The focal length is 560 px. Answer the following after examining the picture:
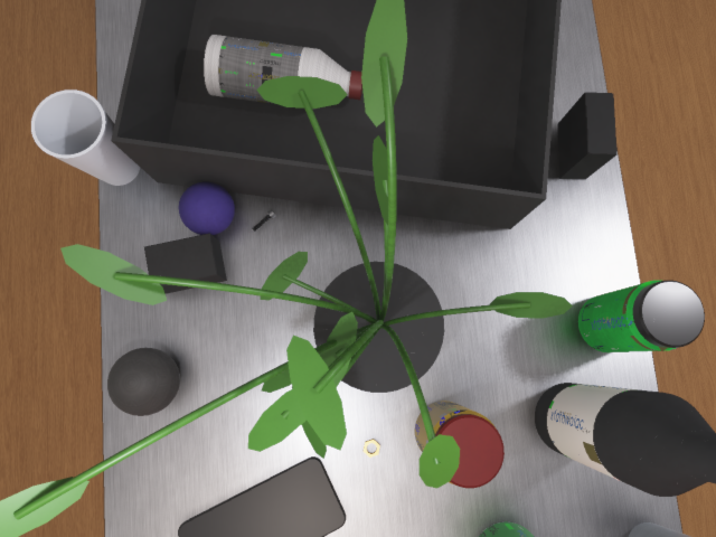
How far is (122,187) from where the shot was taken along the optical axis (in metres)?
0.633

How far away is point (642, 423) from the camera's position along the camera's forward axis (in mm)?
394

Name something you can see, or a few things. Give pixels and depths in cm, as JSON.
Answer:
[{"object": "phone", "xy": [275, 507], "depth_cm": 57.1}, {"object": "cup", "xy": [76, 131], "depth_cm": 58.3}, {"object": "jar", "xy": [642, 318], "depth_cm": 47.6}, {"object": "bottle", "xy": [659, 443], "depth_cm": 37.6}]

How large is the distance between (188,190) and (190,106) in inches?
4.86

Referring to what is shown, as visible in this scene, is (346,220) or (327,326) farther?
(346,220)

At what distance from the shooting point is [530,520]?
57.7 centimetres

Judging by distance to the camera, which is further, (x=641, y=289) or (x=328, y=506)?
(x=328, y=506)

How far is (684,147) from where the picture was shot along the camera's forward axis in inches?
50.91

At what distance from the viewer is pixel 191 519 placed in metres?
0.570

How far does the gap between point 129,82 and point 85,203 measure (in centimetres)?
83.4

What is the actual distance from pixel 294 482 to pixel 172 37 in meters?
0.489

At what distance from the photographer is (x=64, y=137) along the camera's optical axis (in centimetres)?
57.0

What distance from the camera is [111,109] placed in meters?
0.648

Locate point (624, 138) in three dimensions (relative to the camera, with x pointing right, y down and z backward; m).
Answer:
(0.631, -0.308, -1.296)

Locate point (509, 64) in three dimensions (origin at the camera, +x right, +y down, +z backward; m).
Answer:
(0.180, -0.242, -0.657)

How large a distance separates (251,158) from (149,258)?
15.8cm

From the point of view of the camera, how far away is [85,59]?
131.8 centimetres

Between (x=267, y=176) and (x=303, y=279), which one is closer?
(x=267, y=176)
